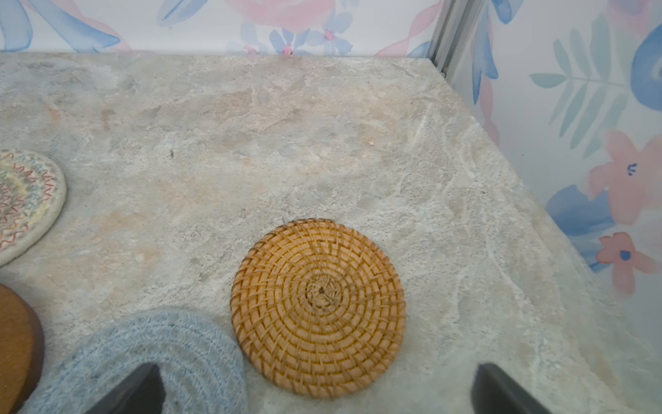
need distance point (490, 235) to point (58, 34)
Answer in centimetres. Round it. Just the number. 49
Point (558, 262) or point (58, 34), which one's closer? point (558, 262)
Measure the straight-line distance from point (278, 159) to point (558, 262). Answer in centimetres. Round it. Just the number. 23
